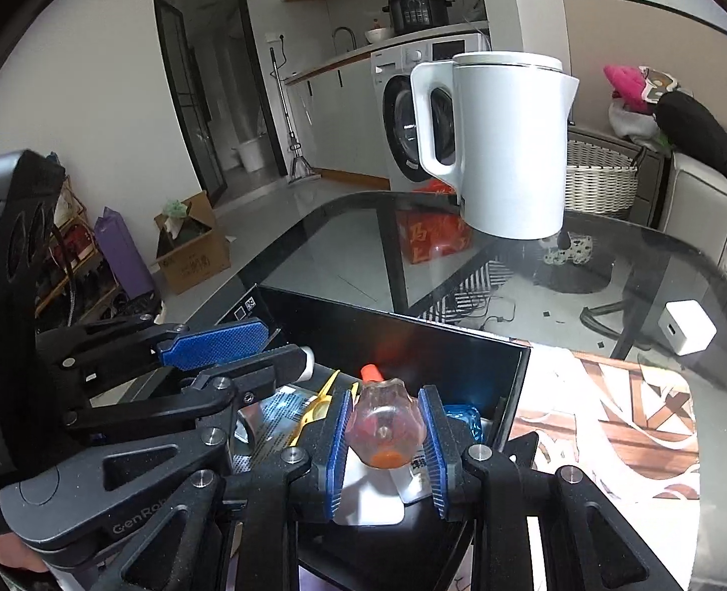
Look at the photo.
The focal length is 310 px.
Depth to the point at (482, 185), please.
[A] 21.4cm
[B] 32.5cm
[B]
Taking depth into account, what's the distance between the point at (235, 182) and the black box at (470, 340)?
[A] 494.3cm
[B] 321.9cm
[B]
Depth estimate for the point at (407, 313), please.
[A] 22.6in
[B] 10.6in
[B]
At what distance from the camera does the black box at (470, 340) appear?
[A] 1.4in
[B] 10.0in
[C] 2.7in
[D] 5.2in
[D]
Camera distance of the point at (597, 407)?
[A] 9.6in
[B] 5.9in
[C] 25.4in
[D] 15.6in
[B]
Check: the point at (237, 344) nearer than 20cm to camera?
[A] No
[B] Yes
[B]
